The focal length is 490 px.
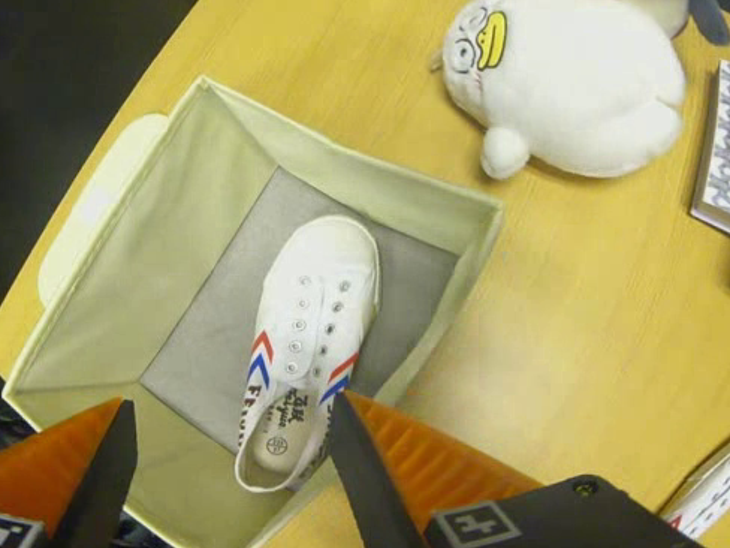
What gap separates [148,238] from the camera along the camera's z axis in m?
0.295

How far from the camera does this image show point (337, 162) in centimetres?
26.9

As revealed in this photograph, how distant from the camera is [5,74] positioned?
590 millimetres

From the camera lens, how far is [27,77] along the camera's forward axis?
0.632m

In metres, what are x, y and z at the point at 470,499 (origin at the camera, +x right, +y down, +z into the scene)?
(0.027, 0.057, 0.097)

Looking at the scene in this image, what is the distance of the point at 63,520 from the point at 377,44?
495 mm

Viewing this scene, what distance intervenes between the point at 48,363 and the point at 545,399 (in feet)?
1.178

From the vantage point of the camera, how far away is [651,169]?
1.237ft

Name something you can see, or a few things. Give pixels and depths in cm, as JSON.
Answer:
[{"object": "wooden desk", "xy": [605, 327], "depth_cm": 36.2}]

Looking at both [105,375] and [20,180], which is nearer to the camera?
[105,375]

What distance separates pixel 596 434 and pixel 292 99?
441mm

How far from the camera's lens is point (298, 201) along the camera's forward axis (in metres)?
0.411

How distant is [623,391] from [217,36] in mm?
575

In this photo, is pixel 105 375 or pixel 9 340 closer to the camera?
pixel 105 375

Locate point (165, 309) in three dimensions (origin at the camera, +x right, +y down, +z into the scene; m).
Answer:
(-0.156, 0.035, 0.366)

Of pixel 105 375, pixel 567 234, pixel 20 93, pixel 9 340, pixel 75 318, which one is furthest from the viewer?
pixel 20 93

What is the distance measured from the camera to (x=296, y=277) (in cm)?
32.4

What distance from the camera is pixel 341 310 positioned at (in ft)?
1.050
